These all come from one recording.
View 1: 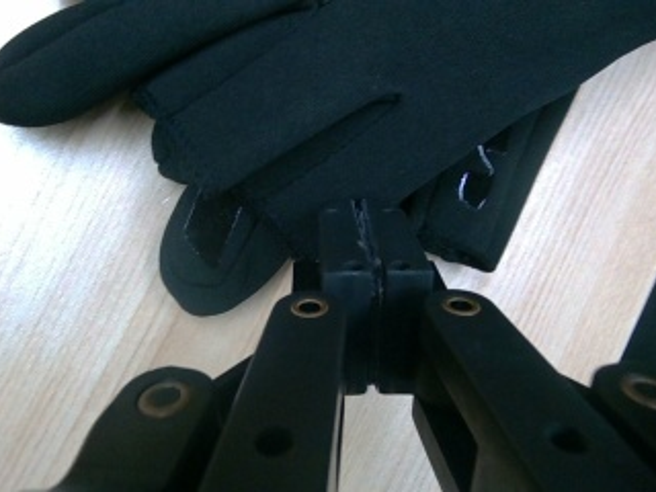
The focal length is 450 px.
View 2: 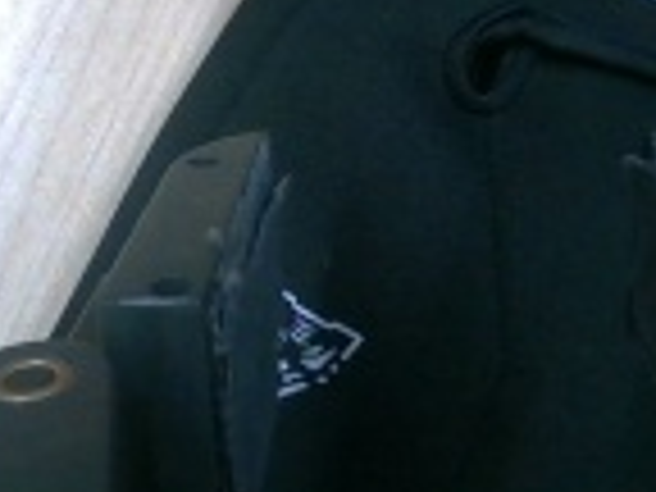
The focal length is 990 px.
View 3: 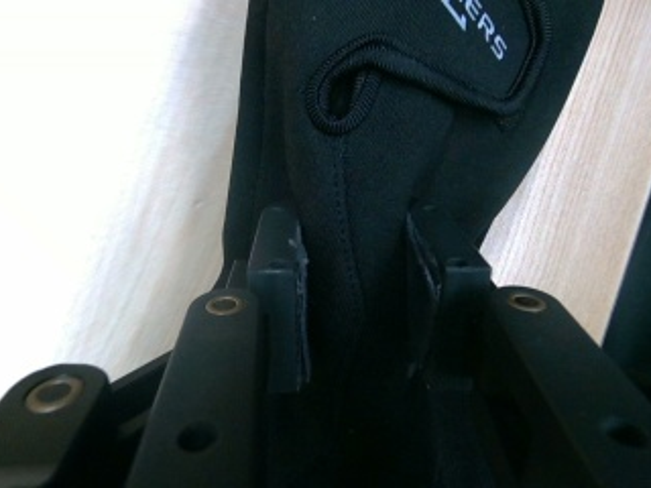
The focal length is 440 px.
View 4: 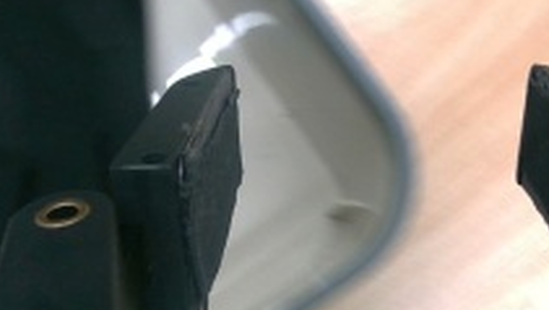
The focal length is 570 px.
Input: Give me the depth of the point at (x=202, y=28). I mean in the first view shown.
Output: approx. 10.3 cm
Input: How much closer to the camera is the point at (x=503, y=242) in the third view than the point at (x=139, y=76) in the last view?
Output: 7.4 cm
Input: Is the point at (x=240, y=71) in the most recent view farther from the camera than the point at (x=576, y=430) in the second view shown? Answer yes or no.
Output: yes
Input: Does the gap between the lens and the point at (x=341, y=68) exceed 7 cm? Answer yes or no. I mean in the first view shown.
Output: yes
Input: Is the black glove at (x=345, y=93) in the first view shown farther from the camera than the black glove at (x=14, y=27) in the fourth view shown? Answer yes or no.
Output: no
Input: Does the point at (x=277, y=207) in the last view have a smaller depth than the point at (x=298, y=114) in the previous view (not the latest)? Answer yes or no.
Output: no
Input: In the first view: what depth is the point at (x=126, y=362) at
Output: approx. 11.8 cm
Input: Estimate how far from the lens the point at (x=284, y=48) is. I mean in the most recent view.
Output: approx. 26.8 cm
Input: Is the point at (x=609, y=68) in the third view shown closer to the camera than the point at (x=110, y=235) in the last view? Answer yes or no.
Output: no
